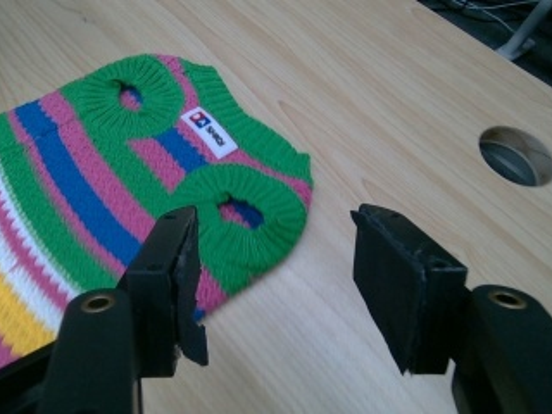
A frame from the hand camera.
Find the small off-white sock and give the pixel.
I can't answer that: there isn't a small off-white sock in the photo.
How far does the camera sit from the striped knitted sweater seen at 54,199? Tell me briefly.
18.0 cm, roughly.
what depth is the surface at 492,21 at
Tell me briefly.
It's roughly 143.8 cm from the lens.
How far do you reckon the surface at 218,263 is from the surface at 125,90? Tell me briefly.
I'd say 12.8 cm.
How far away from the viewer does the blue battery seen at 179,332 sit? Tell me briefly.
I can't see the blue battery here.
